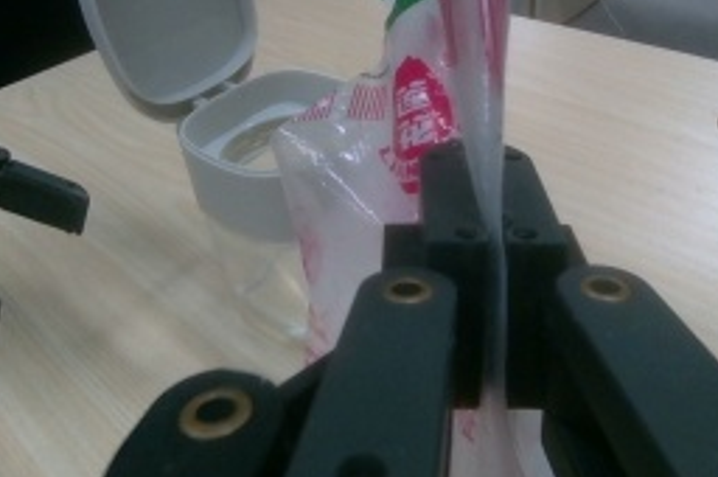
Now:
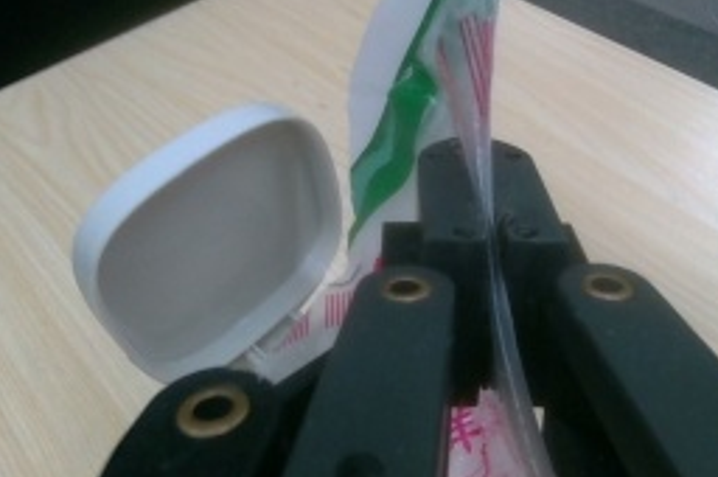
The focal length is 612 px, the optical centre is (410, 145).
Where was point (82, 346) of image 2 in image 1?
hidden
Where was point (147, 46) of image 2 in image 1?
hidden
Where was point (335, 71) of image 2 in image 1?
[277, 51]
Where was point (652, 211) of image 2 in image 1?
[529, 101]
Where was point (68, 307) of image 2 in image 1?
hidden
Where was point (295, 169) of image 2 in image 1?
out of view
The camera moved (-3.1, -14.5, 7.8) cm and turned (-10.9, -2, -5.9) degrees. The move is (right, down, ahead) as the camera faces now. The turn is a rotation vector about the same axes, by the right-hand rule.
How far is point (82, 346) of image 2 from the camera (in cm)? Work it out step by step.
Same point in image 1: hidden, so can't triangulate
Estimated depth ≈ 30.4 cm
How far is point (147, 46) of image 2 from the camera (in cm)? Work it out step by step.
Same point in image 1: hidden, so can't triangulate
Estimated depth ≈ 48.0 cm
